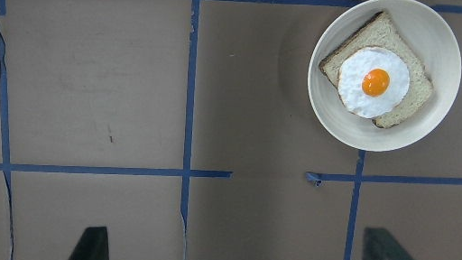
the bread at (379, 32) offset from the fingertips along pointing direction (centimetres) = 37.6
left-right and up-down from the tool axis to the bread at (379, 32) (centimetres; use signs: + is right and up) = +21.3, +8.8
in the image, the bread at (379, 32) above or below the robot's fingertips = above
